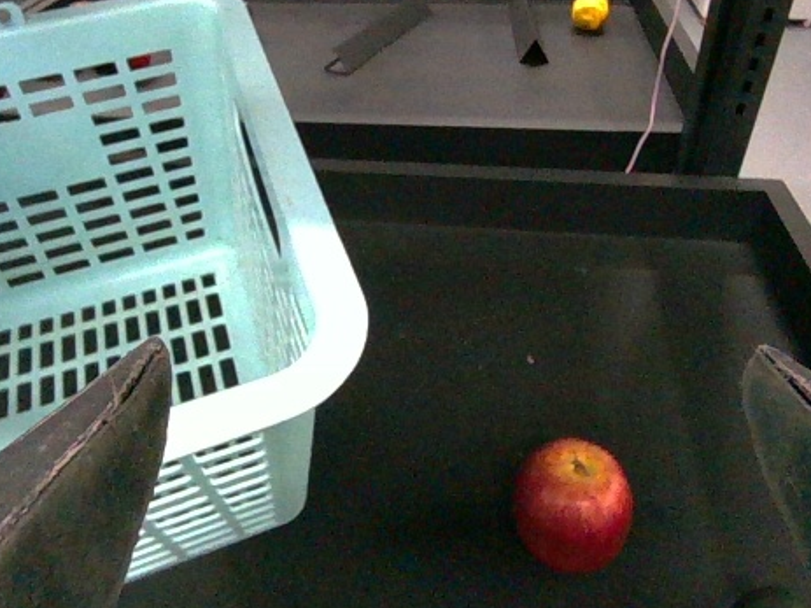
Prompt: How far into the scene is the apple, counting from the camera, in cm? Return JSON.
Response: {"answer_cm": 45.3}

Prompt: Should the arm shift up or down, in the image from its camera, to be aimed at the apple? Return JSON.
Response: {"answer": "down"}

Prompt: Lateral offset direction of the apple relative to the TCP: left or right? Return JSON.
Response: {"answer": "right"}

